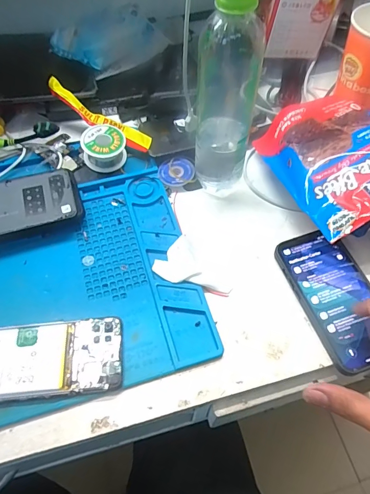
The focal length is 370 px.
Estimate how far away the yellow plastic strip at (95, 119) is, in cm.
47.4
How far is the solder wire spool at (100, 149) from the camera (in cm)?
46.3
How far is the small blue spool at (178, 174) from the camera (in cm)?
46.4
